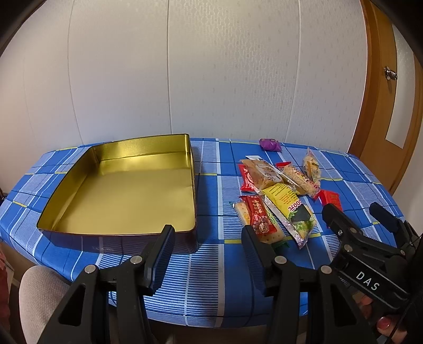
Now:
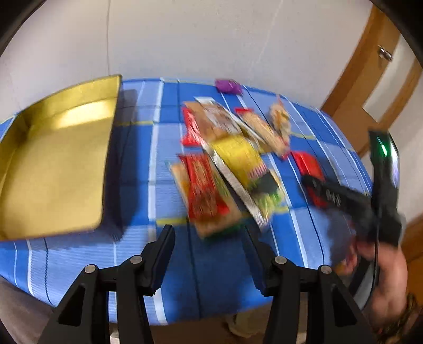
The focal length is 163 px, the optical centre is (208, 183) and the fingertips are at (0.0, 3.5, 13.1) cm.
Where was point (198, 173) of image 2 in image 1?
[256, 207]
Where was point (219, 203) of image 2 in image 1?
[270, 226]
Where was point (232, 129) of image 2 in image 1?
[276, 179]
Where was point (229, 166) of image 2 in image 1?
[275, 204]
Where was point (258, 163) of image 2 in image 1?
[296, 201]
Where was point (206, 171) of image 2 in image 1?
[261, 206]
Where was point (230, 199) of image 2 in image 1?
[277, 225]
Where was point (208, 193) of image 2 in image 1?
[263, 219]
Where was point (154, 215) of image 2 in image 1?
[223, 237]
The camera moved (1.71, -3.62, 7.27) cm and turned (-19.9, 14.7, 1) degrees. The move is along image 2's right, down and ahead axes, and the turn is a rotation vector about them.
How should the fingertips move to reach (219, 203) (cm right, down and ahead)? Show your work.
In image 1: (270, 226)
Lens distortion: too large to triangulate
Estimated depth: about 14.7 cm
Right of the camera = (x - centre x) * depth / focal length = (219 - 208) * 14.7 / 163 = 1.0 cm
Down from the camera = (y - centre y) * depth / focal length = (203 - 183) * 14.7 / 163 = 1.8 cm
From the fingertips = (right, down, depth) - fingertips = (1.0, 1.8, 14.7) - (0.0, 3.5, 13.1) = (1.0, -1.7, 1.6) cm
Between the fingers? no
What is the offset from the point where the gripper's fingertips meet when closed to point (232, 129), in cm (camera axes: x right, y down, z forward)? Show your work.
In image 1: (276, 179)
Lens distortion: small
With the camera's turn undone = (276, 179) rotated by (19.9, -14.7, -1) degrees = (233, 121)
Shift in y = 121 - 129 = -8 px, too small to triangulate
Estimated depth: about 20.4 cm
Right of the camera: about 3.1 cm
Down from the camera: about -7.0 cm
From the fingertips = (right, down, depth) - fingertips = (3.1, -7.0, 20.4) - (0.0, 3.5, 13.1) = (3.1, -10.5, 7.3) cm
Between the fingers? no
